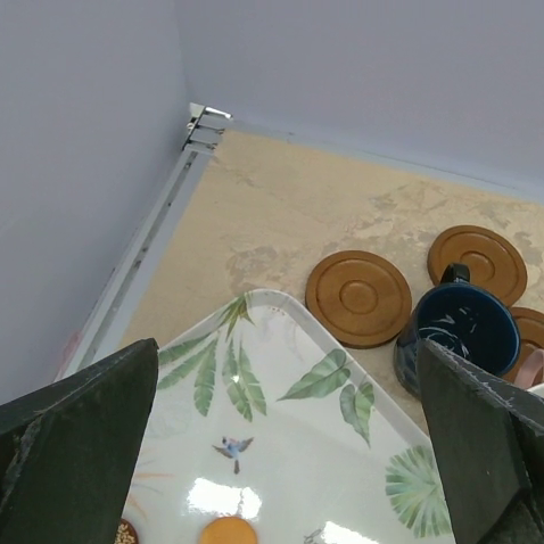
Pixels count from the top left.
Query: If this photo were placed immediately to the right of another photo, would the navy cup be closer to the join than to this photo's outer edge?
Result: No.
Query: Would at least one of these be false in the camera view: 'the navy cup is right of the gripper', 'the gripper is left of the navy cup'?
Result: No.
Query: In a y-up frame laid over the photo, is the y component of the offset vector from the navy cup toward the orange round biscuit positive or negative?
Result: Negative.
